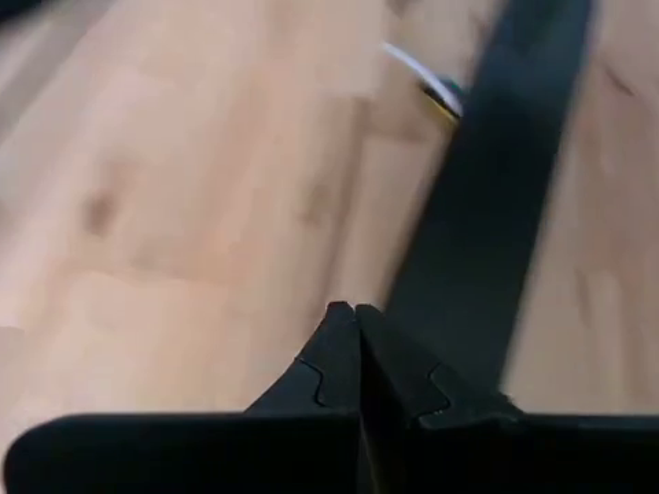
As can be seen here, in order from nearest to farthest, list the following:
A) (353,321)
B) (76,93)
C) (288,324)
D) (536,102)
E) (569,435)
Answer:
(569,435) < (353,321) < (288,324) < (536,102) < (76,93)

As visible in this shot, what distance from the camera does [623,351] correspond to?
0.674 ft

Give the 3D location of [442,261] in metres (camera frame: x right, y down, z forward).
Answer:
(0.052, 0.007, 0.206)

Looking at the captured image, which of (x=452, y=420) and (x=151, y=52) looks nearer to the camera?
(x=452, y=420)

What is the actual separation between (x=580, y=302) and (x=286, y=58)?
23.1cm

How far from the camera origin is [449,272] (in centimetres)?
20.2

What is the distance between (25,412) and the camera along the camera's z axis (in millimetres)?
195

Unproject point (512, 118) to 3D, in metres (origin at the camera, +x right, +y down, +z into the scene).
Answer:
(0.100, -0.070, 0.245)

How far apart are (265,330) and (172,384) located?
4.9 centimetres

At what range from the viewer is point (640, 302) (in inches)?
8.53

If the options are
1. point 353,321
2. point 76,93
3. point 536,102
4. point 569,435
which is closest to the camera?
point 569,435

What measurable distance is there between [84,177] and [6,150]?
6.0cm

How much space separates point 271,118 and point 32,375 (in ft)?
0.617

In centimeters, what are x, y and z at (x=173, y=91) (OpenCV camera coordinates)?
(-10.2, -10.2, 28.7)

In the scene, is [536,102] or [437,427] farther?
[536,102]

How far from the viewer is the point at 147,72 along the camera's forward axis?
0.972 feet

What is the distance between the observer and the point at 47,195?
25.0 cm

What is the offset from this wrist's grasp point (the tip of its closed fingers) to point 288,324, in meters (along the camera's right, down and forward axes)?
(-0.027, 0.017, 0.104)

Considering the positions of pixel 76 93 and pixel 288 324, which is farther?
pixel 76 93

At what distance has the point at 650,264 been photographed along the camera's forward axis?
0.741ft

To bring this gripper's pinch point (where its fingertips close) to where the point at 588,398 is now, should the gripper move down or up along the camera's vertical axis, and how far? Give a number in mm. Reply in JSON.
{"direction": "down", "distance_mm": 46}

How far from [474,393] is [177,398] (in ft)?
0.548

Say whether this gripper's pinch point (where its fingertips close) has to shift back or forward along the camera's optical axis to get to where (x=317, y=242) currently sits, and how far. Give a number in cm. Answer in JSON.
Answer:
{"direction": "forward", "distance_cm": 12.5}

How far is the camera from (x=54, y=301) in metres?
0.220

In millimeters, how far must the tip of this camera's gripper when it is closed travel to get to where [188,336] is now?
128

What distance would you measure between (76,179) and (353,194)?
0.162 m

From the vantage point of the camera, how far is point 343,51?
11.89 inches
